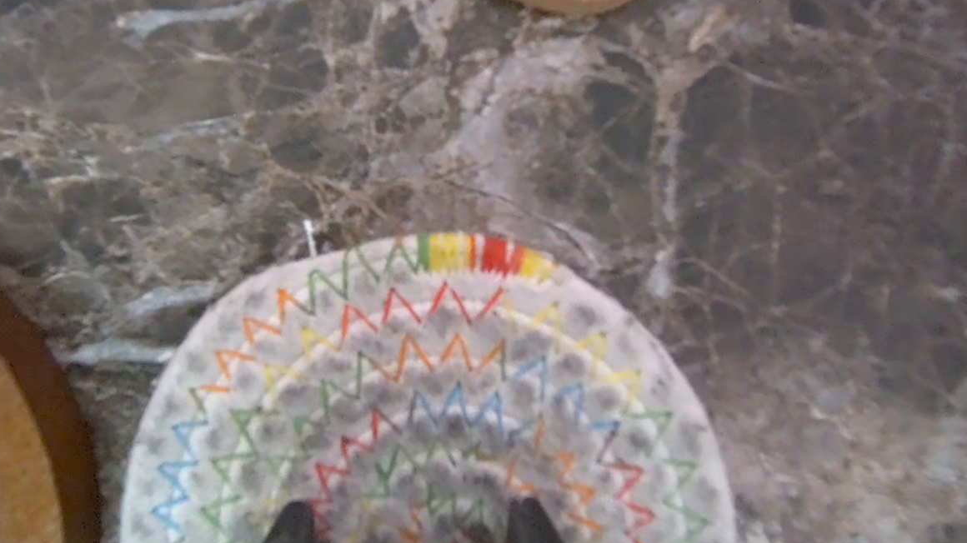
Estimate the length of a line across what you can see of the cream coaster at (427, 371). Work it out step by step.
True span ≈ 10.3 cm
Edge pixels: (129, 472), (725, 472)
Span in pixels = 725 - 129 = 596 px
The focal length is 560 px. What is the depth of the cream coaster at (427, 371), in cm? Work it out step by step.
Depth = focal length · true span / span in pixels = 560 · 10.3 / 596 = 9.7 cm
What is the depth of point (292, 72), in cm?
10.3
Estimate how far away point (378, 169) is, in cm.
10.3
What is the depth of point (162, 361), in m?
0.104
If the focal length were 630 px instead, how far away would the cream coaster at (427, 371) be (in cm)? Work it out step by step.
Depth = focal length · true span / span in pixels = 630 · 10.3 / 596 = 10.9 cm
